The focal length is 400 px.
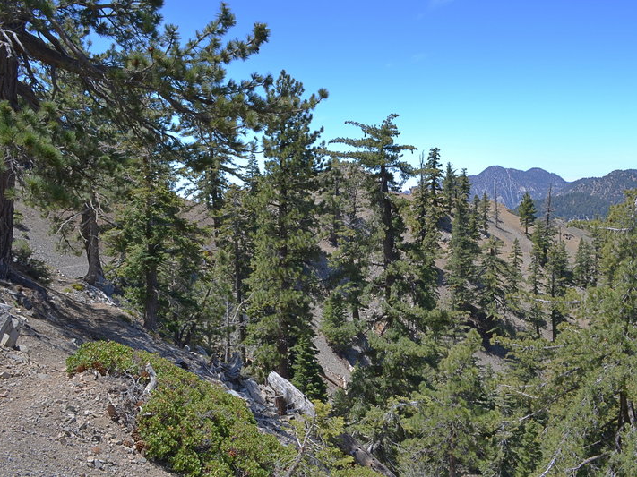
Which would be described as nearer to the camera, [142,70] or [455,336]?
[142,70]

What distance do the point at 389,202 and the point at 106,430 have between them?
11063 millimetres

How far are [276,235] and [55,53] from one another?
28.7 feet

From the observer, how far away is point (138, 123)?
32.1ft

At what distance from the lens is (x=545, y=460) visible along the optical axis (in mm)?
9229

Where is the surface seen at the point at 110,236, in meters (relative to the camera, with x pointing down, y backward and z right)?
(-0.07, -16.47, -8.30)

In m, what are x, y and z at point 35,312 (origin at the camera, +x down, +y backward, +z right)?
(1.71, -9.51, -6.49)

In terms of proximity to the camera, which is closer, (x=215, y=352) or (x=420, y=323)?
(x=420, y=323)

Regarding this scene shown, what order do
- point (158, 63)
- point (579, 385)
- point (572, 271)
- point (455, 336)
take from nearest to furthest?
point (158, 63), point (579, 385), point (455, 336), point (572, 271)

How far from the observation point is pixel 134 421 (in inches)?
256

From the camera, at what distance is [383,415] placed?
1317 cm

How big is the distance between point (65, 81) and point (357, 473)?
11685 mm

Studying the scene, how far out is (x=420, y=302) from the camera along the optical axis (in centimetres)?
1478

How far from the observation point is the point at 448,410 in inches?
476

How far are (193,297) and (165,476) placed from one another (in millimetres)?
14462

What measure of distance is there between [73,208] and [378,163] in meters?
9.45

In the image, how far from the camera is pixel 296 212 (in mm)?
15249

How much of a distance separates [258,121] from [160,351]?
7712 millimetres

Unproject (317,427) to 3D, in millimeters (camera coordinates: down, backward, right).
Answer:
(3326, -7118, -12)

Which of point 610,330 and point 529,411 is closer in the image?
point 610,330

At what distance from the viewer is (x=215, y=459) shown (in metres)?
6.46

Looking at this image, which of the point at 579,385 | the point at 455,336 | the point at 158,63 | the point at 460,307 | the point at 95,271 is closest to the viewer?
the point at 158,63

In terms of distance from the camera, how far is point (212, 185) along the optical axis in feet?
92.8
